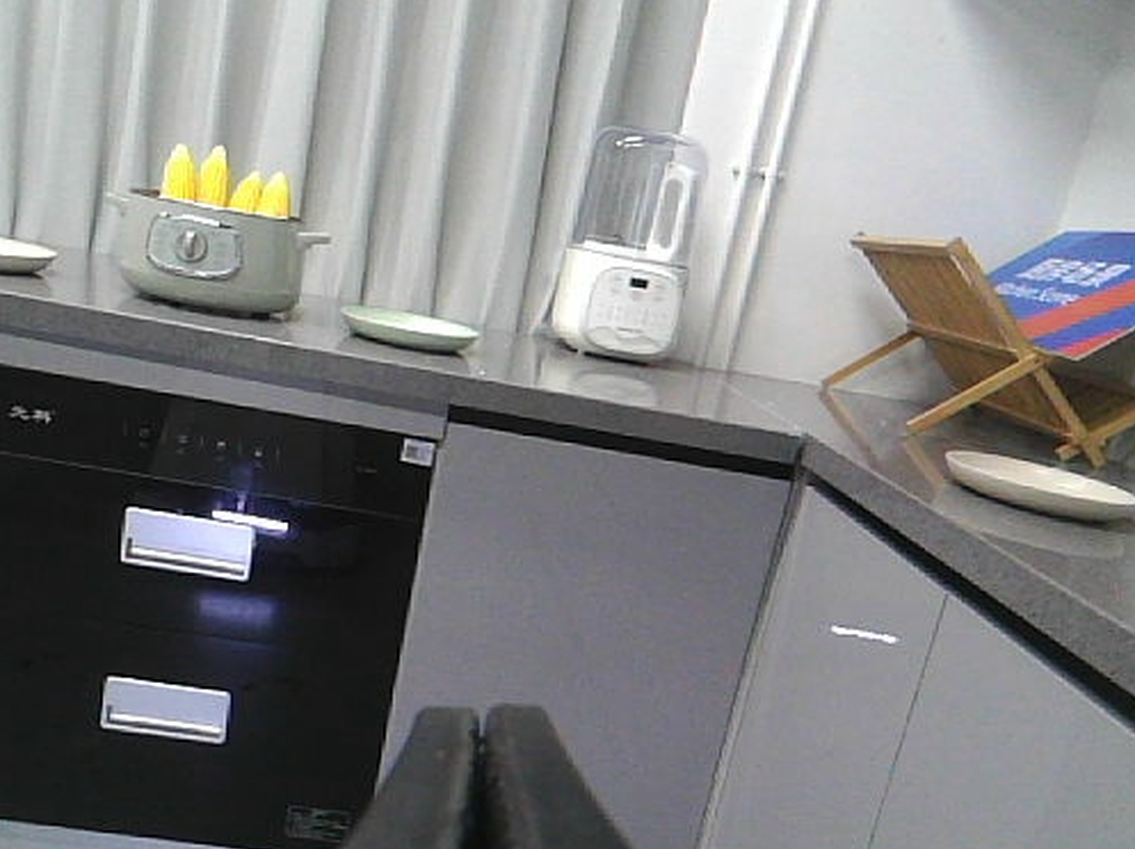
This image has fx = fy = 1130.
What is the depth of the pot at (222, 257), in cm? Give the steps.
Physical size: about 23.8 cm
Opposite edges: (118, 236), (299, 274)
Apparent size = sqrt((299 - 118)^2 + (274 - 236)^2) = 185 px
Depth = focal length * physical size / apparent size = 1130 * 23.8 / 185 = 145.4 cm
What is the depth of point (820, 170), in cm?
197.7
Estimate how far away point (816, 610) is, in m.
1.348
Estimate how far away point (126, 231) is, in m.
1.495
